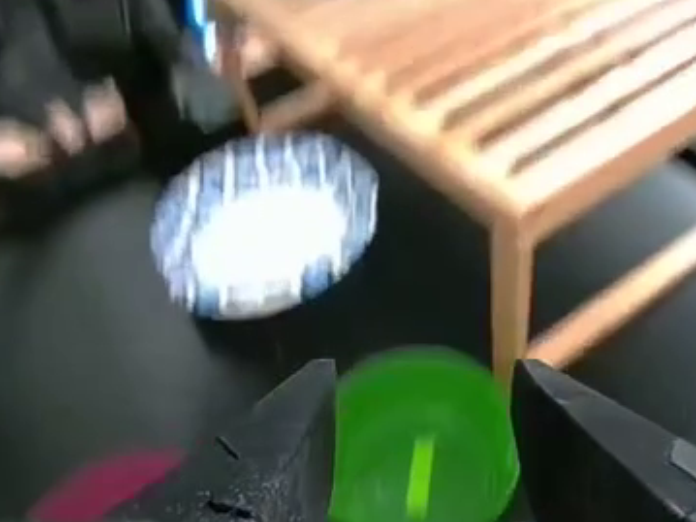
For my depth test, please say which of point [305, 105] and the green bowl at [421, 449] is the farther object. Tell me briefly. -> Probably point [305, 105].
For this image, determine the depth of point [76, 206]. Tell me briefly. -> It's 65.1 centimetres away.
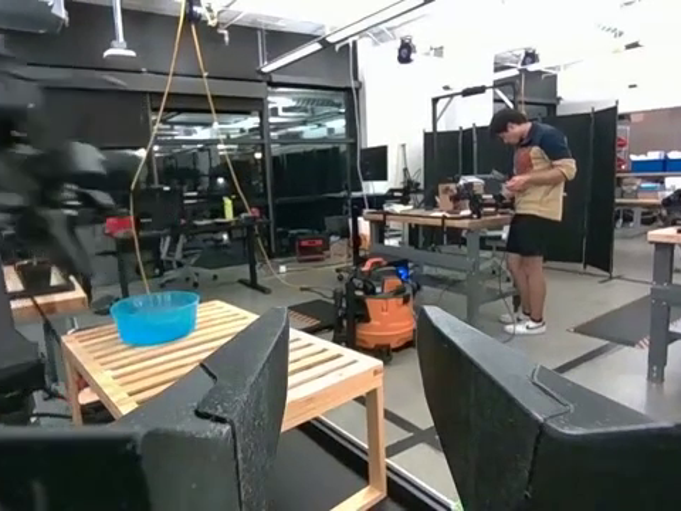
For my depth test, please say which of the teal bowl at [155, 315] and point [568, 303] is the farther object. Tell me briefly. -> Probably point [568, 303].
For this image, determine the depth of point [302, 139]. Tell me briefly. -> It's 513.9 centimetres away.
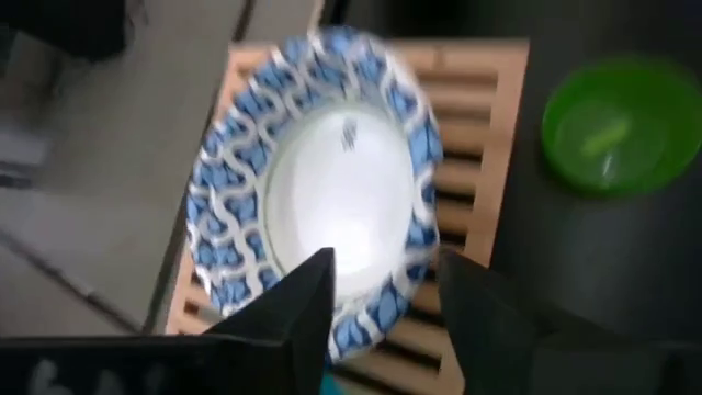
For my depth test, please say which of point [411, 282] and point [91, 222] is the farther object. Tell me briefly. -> Probably point [91, 222].
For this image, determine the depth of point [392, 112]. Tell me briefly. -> It's 21.1 centimetres away.
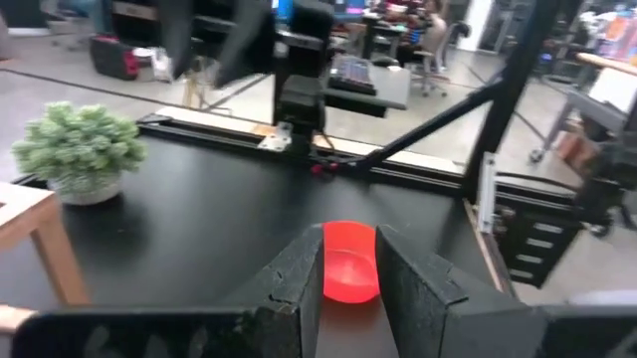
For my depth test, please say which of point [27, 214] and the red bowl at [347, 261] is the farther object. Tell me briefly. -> Probably the red bowl at [347, 261].
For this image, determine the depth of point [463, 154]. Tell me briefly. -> It's 282.9 centimetres away.
